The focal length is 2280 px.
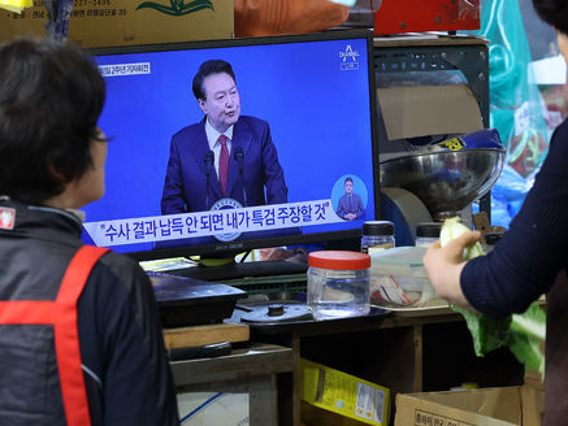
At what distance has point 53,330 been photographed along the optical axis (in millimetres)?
3246

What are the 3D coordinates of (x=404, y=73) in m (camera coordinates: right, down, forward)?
(0.41, -0.47, 7.74)

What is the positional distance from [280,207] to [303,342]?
62 cm

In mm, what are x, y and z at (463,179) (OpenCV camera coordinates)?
(554, -102, 7057)

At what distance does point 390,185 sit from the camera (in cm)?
719

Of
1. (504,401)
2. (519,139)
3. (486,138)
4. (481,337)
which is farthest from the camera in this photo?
(519,139)

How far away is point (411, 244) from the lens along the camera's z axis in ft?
22.6

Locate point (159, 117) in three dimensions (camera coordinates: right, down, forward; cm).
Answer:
(-34, -26, 623)

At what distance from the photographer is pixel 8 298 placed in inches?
129

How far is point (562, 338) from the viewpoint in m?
4.12

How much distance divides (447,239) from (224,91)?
1.76 m

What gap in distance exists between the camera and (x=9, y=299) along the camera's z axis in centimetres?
328

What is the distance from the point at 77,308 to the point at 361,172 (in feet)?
11.3

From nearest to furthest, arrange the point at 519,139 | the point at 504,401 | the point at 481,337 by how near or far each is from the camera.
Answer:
1. the point at 481,337
2. the point at 504,401
3. the point at 519,139

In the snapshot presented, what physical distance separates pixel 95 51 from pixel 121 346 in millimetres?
2874

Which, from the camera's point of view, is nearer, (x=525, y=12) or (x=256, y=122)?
(x=256, y=122)

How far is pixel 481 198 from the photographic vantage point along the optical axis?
26.8ft

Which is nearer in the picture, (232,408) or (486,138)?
(232,408)

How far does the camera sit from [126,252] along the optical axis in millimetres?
6181

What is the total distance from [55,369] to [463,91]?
458 cm

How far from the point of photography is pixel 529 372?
18.4 ft

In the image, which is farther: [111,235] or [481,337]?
[111,235]

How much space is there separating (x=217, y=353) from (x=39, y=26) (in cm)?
159
